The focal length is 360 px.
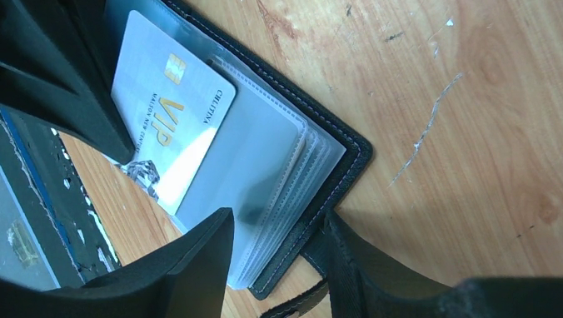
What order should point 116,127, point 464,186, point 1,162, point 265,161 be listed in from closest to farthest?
point 464,186 → point 265,161 → point 116,127 → point 1,162

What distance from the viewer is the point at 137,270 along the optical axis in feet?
0.271

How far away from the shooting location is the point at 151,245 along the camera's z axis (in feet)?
0.766

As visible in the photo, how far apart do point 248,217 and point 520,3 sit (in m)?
0.119

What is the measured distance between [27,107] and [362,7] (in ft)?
0.526

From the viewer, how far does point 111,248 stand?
267 mm

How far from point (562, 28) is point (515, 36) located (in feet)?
0.034

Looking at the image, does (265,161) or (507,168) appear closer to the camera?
(507,168)

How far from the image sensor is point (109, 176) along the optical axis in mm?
241

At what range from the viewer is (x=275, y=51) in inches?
5.68

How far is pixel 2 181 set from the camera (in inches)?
13.58

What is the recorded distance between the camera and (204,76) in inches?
5.74

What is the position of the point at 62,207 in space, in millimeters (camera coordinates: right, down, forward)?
(-178, 40, 294)

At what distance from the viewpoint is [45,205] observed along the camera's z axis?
1.009 feet

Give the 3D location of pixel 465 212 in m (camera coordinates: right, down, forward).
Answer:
(0.062, 0.018, 0.118)

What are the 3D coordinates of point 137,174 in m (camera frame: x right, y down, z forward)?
(-0.074, 0.008, 0.186)

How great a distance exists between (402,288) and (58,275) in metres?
0.360

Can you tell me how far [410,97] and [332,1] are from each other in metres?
0.043

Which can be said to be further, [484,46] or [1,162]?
[1,162]

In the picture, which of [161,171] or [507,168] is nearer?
[507,168]

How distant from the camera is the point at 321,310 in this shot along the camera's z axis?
0.547 ft

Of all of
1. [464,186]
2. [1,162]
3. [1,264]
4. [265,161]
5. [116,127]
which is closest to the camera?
[464,186]

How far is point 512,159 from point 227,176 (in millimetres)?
106
